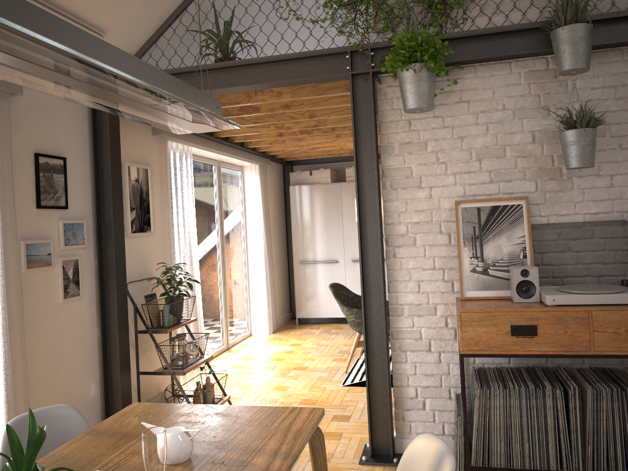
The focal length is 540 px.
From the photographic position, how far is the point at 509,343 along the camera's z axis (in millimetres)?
2758

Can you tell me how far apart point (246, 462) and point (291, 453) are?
5.3 inches

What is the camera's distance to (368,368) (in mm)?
3337

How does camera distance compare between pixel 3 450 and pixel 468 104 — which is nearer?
pixel 3 450

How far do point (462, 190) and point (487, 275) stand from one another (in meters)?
0.52

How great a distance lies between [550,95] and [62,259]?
10.2 feet

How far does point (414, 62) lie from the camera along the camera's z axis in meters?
3.05

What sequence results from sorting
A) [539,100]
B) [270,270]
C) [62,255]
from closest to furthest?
1. [539,100]
2. [62,255]
3. [270,270]

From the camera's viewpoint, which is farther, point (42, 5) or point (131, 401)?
point (131, 401)

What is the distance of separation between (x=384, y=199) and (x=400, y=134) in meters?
0.42

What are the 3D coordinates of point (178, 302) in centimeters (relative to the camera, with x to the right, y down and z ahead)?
(-105, 70, 424)

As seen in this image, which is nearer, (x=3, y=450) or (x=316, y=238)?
(x=3, y=450)

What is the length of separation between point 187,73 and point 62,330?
6.03ft

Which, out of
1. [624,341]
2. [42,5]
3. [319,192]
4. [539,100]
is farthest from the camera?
[319,192]

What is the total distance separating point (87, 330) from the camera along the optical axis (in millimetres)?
3647

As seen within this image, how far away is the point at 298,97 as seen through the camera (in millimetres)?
4030

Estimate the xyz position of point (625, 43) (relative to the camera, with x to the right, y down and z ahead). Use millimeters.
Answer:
(1716, -933, 2996)

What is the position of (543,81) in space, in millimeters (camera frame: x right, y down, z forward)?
(1332, -763, 3161)

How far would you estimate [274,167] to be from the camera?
26.0 feet

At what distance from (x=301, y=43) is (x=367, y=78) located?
2.31 metres

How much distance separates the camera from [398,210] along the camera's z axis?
335 centimetres

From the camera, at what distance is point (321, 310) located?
25.3 feet

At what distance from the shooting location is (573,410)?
2702mm
